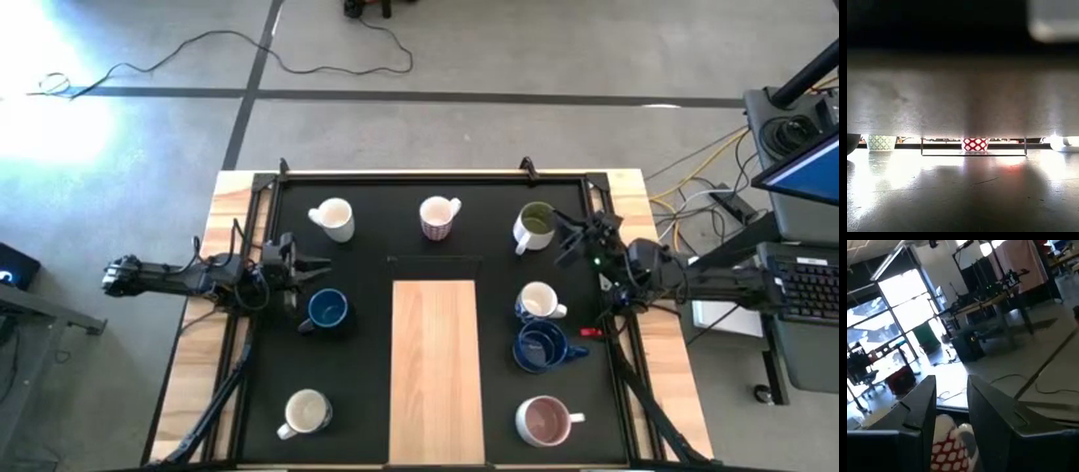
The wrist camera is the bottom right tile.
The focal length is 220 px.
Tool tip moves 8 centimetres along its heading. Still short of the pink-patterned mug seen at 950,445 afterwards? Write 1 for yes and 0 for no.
1
